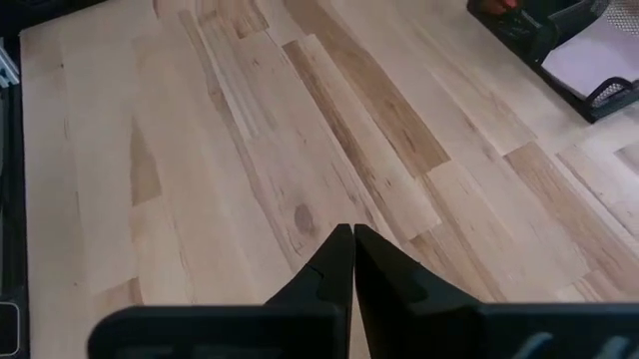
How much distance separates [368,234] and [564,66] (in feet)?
1.165

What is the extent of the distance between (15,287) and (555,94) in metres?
0.542

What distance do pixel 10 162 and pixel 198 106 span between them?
0.208 meters

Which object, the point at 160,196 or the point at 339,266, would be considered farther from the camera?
the point at 160,196

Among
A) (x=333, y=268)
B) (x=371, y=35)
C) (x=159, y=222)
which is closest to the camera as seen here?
(x=333, y=268)

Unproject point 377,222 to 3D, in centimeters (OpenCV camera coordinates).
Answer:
(4.7, 3.7, 28.7)

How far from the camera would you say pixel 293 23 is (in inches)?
16.14

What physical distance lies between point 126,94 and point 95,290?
22.4cm

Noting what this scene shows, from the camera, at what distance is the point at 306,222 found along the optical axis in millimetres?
292

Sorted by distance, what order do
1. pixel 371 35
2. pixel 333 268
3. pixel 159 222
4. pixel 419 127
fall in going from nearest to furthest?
pixel 333 268
pixel 159 222
pixel 419 127
pixel 371 35

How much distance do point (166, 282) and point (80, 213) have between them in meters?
0.122

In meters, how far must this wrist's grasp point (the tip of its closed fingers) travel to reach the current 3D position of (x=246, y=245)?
0.199

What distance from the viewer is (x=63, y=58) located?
414 millimetres

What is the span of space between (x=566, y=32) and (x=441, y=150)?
19.3cm

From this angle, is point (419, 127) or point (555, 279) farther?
point (419, 127)

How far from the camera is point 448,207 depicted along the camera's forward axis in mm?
288

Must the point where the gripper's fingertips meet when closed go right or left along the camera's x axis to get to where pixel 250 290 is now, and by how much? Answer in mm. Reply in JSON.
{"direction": "left", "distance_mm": 73}

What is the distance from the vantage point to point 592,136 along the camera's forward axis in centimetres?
30.8

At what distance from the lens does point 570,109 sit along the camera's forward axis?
0.322 metres

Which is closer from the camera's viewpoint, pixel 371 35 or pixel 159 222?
pixel 159 222

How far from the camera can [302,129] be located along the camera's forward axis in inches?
13.27

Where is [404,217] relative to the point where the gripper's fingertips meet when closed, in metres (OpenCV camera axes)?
(0.060, 0.014, 0.178)

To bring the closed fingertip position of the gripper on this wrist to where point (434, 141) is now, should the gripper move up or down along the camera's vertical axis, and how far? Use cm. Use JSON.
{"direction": "up", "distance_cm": 5.8}

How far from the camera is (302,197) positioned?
0.303 m

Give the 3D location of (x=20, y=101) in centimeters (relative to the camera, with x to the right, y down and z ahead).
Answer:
(-36.6, -9.6, 38.7)

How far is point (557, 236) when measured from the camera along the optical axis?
270 millimetres

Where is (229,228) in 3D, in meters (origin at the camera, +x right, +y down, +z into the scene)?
(-0.087, 0.044, 0.295)
